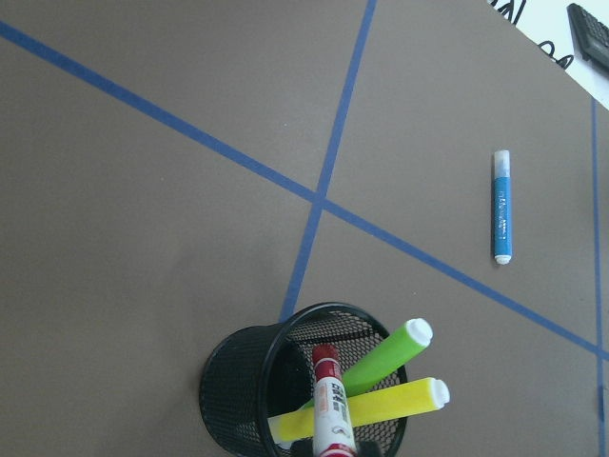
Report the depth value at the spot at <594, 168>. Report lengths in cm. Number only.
62.0
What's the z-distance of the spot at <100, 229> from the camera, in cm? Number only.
27.4
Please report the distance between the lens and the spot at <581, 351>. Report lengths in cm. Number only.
48.9
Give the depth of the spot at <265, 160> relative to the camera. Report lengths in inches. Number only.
13.7
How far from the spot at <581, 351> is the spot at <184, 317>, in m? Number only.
0.444
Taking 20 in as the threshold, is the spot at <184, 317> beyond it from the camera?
nope
